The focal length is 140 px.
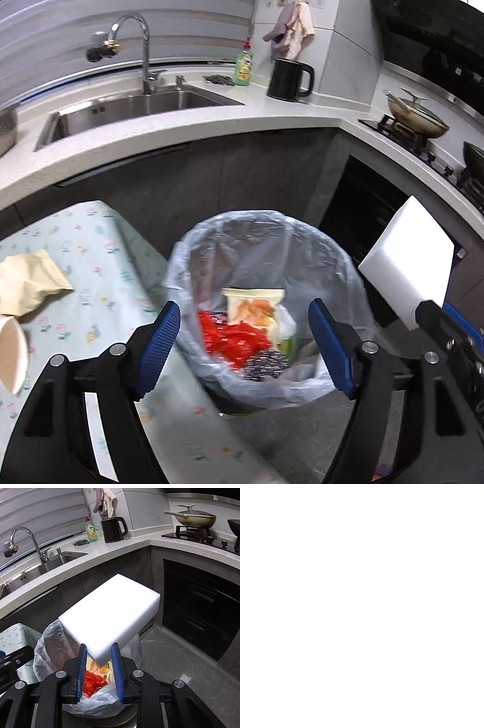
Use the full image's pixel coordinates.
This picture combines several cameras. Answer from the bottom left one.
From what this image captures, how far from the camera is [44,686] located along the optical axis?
0.056m

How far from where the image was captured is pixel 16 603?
426 mm

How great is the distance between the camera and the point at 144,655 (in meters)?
1.033

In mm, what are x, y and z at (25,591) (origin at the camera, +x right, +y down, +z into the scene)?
(-368, -70, 444)

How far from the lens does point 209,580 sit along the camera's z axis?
61.3 cm

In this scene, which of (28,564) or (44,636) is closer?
(44,636)

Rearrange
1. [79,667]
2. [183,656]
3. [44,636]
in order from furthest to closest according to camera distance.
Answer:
[183,656]
[44,636]
[79,667]

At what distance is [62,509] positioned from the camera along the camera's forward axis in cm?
85.7

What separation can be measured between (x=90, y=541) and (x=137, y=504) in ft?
1.571

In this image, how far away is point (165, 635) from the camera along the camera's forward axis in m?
1.150

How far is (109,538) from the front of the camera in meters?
0.807

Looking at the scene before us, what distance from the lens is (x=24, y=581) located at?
0.795 metres

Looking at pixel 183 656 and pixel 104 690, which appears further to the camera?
pixel 183 656

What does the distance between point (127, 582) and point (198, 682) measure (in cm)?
99.4

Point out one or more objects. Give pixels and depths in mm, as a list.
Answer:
- white foam block [112, 618]: 134 mm

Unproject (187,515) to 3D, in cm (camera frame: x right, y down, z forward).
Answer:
(43.5, -56.0, 61.7)

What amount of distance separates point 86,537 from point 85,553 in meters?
0.499

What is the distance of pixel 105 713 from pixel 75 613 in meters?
0.204
